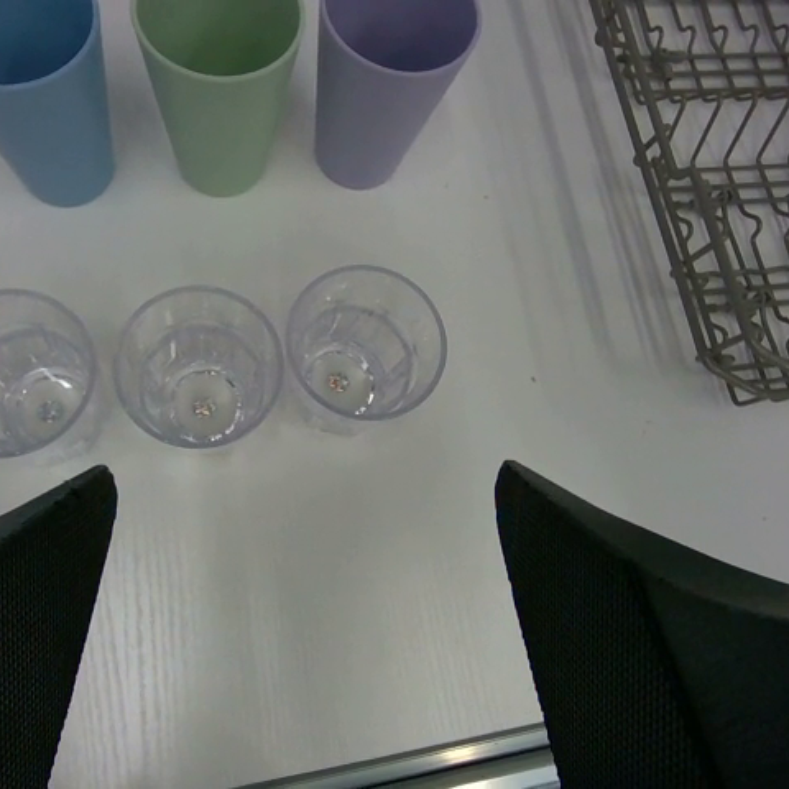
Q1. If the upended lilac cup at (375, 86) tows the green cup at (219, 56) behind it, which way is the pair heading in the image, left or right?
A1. right

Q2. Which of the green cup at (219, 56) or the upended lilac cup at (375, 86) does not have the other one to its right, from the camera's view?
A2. the upended lilac cup

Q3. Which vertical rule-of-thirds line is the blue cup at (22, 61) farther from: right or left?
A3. right

